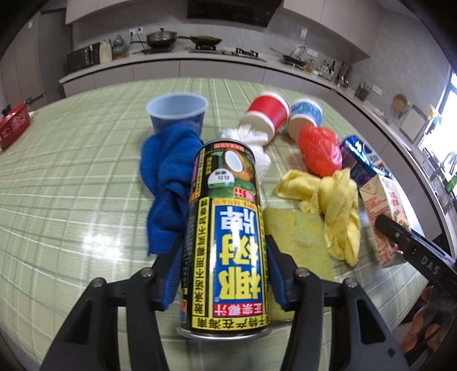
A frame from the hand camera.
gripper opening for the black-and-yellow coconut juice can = 4.4 cm.
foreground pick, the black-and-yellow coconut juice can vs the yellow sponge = The black-and-yellow coconut juice can.
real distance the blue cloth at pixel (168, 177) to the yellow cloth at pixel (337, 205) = 15.9 cm.
